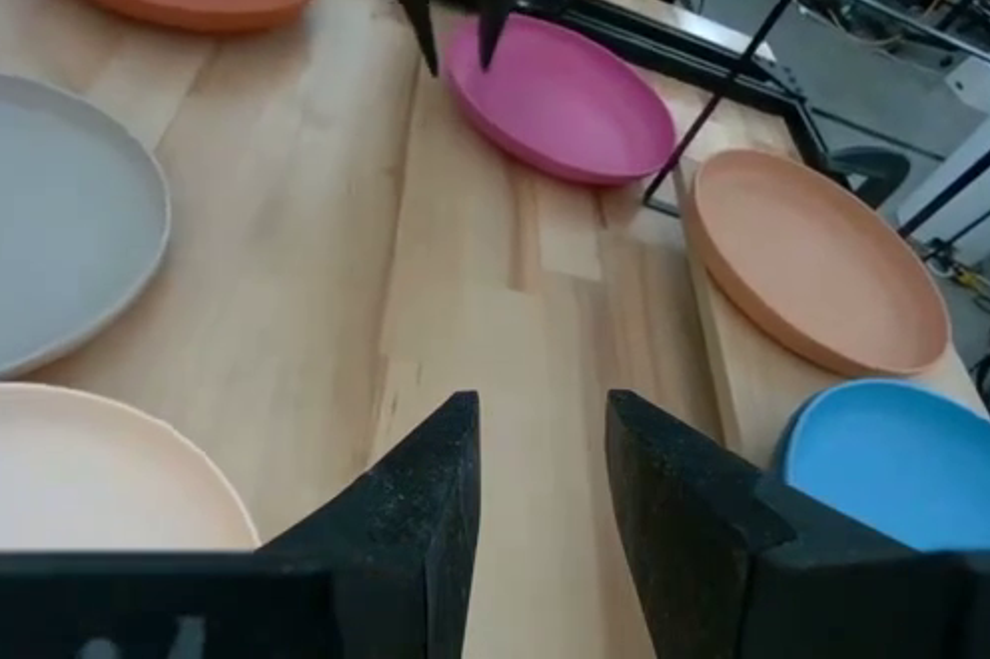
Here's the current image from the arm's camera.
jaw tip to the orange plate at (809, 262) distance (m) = 0.389
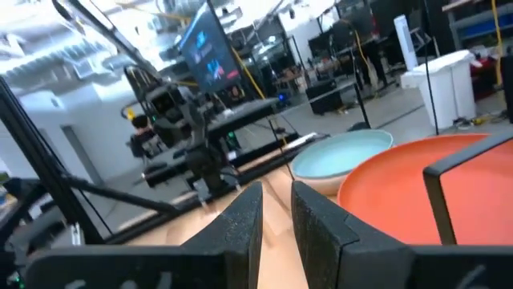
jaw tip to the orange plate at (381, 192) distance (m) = 0.278
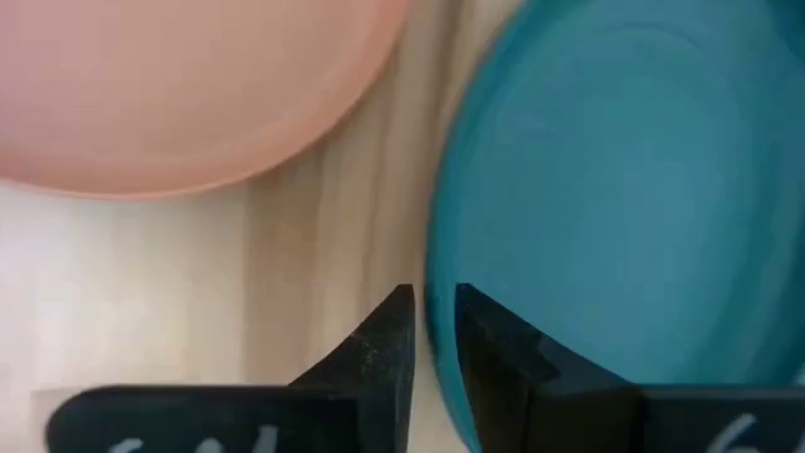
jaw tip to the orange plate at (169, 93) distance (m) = 0.115
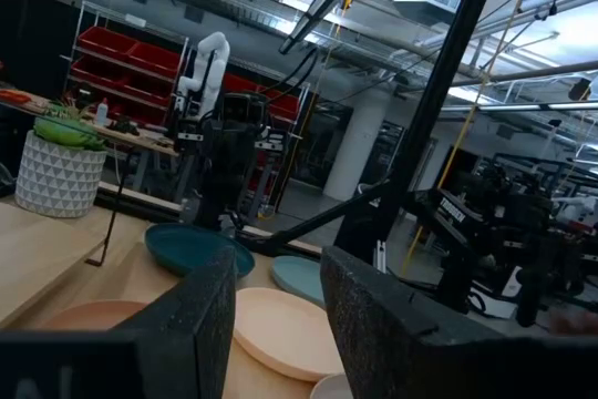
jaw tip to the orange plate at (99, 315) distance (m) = 0.362
